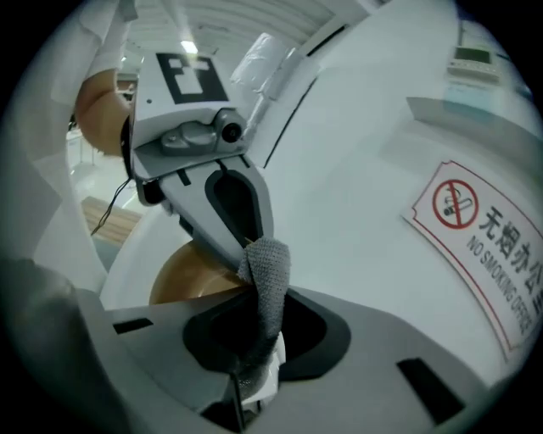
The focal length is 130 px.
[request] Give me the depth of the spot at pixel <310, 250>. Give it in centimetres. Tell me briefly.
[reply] Depth: 27.2 centimeters.
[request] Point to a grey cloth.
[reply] <265, 275>
